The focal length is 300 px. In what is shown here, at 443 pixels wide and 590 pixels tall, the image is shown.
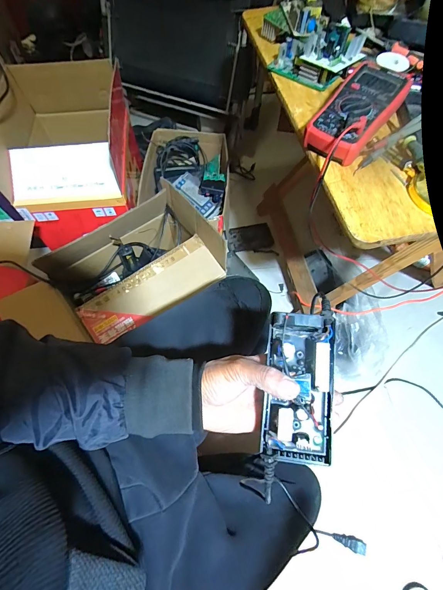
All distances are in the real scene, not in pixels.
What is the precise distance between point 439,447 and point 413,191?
0.684 m

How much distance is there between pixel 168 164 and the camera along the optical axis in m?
1.026

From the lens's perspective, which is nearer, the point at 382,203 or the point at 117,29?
the point at 382,203

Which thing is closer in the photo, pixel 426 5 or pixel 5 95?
pixel 426 5

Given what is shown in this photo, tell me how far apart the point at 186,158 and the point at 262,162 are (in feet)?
1.332

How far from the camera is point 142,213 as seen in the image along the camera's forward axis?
2.232 feet

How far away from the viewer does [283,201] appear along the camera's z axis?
3.466 feet

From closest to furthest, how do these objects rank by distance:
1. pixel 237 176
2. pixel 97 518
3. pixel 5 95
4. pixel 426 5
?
pixel 97 518 → pixel 426 5 → pixel 5 95 → pixel 237 176

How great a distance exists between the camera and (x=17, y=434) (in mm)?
292

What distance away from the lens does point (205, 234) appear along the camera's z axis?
63.3 centimetres

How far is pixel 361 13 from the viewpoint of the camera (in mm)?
598

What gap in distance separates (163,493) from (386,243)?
41.5cm

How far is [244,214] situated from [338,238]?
0.360 metres

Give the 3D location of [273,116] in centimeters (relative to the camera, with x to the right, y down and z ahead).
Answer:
(22.2, -75.9, 129.3)

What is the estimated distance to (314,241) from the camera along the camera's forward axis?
1.083 meters

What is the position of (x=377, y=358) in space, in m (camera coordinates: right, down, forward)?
(0.383, 0.156, 0.746)

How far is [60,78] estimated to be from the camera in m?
0.845

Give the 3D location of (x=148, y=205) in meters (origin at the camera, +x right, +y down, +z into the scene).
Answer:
(-0.157, -0.192, 0.655)

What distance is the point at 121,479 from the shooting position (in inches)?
13.92

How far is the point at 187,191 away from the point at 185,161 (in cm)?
17.7

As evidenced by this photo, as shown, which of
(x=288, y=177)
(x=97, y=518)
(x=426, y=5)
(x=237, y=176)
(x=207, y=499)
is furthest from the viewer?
(x=237, y=176)

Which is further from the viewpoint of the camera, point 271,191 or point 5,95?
point 271,191

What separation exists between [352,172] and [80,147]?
0.665 metres
